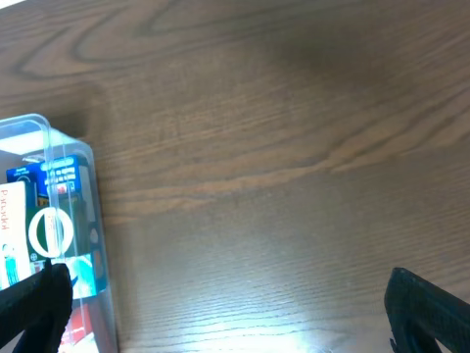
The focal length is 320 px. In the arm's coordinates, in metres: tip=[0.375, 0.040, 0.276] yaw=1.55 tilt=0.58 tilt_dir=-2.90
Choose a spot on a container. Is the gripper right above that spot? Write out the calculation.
Container: at (10, 160)
Going straight down, the gripper lands at: (269, 235)
Gap right in the image ~ -0.331 m
Gap up in the image ~ 0.091 m
Image right, in the arm's axes = (cos(yaw), sin(yaw)) = (cos(1.55), sin(1.55)) = (0.021, 1.000)
Image up, in the arm's axes = (-sin(yaw), cos(yaw)) = (-1.000, 0.021)
Move = gap right * image right + gap up * image up = -0.331 * (0.021, 1.000) + 0.091 * (-1.000, 0.021) = (-0.098, -0.329) m
Goal = tip + move = (0.375, 0.040) + (-0.098, -0.329) = (0.277, -0.289) m
Length of the move = sqrt((-0.098)**2 + (-0.329)**2) = 0.343 m
Lined up (within 0.02 m)? 0.343 >= 0.02, so no
